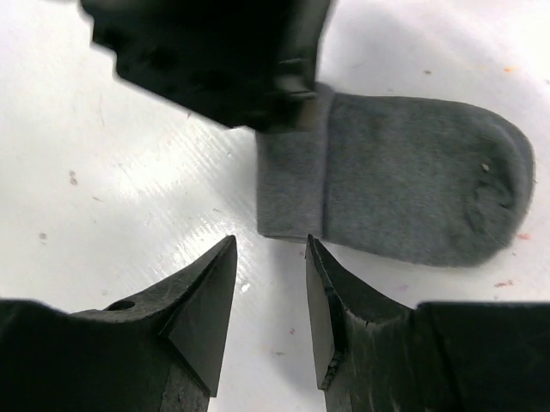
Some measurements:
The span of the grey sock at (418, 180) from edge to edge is 8.8 centimetres.
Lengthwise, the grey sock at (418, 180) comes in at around 14.2 centimetres.
